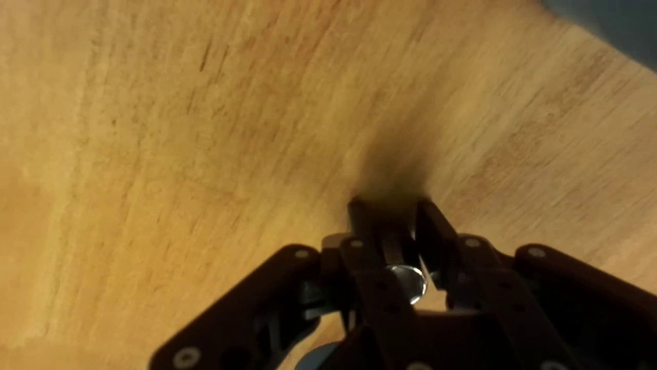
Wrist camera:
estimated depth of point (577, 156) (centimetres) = 15.6
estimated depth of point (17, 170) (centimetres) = 16.4
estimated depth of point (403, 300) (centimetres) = 9.1
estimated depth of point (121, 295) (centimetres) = 20.3
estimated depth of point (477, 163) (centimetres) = 15.8
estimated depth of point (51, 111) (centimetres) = 15.0
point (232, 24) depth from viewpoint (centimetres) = 13.3
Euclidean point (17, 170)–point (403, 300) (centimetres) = 17.4
